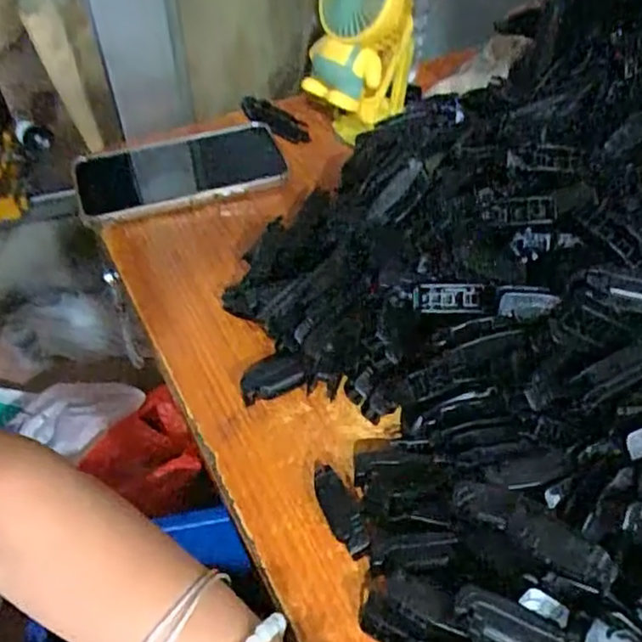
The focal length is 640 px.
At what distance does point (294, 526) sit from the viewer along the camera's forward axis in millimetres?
345

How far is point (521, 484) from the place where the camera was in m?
0.33

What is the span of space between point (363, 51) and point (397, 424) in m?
0.27

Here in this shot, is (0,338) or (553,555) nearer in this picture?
(553,555)

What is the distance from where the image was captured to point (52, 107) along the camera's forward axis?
5.110ft

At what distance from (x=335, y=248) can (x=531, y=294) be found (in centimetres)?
13.1

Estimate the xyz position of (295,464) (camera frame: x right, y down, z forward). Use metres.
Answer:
(-0.014, 0.082, 0.368)

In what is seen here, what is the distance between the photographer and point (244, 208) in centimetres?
51.5

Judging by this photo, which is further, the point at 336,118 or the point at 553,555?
the point at 336,118

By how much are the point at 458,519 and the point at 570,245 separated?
0.567ft

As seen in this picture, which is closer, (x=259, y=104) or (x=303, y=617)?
(x=303, y=617)

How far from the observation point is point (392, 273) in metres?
0.38

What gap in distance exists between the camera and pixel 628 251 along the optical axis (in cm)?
36.4

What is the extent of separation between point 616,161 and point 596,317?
0.482 feet

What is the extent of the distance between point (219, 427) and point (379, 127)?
0.30 metres

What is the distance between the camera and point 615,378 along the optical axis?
1.052 ft

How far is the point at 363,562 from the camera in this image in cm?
33.1

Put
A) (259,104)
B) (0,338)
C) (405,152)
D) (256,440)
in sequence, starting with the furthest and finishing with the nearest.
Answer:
1. (0,338)
2. (259,104)
3. (405,152)
4. (256,440)

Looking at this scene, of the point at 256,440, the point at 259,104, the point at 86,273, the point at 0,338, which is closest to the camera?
the point at 256,440

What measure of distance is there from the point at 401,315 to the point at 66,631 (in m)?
0.23

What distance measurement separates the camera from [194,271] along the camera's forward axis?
1.535ft

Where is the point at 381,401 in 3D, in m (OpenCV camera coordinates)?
(0.036, 0.047, 0.380)

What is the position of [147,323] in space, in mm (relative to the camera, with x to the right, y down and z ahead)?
(-117, 1, 435)
